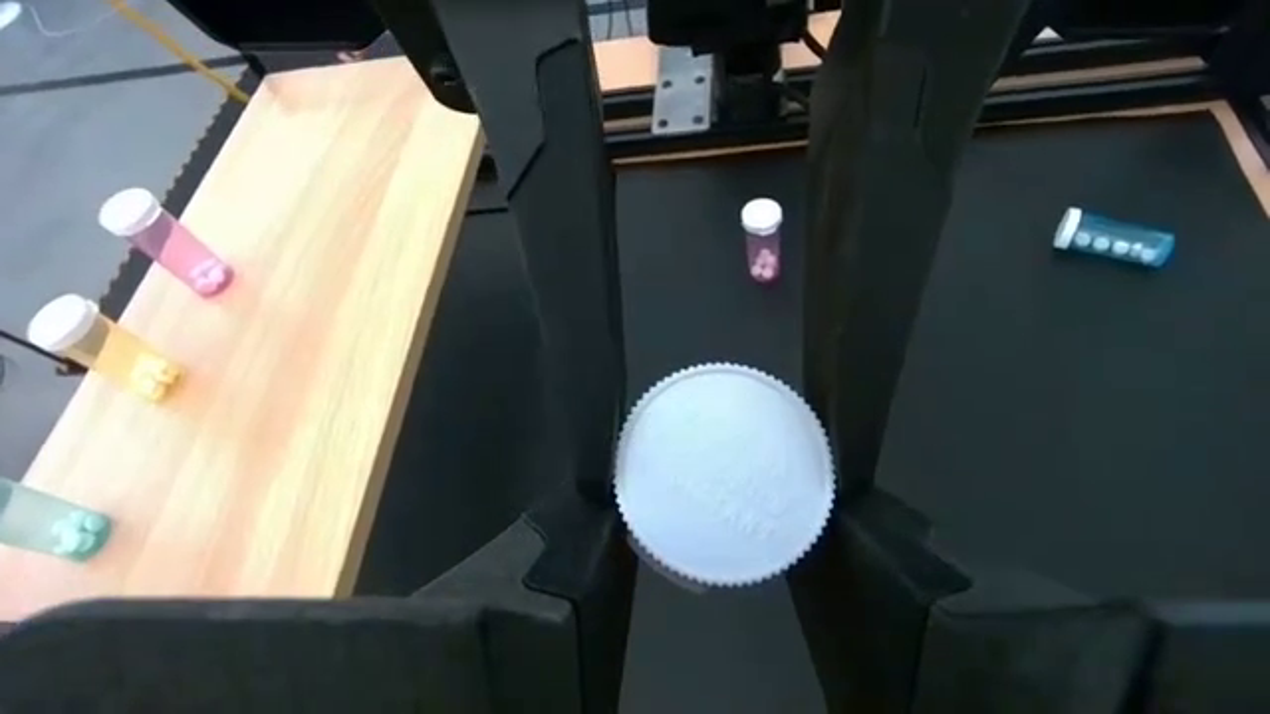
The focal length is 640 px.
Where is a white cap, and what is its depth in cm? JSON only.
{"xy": [725, 457], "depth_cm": 7.5}
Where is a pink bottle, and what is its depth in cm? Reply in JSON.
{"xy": [133, 217], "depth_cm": 31.6}
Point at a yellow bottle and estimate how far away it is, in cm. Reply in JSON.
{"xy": [72, 330], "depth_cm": 28.4}
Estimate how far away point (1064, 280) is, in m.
0.429
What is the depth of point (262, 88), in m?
0.478
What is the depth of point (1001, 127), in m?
0.509
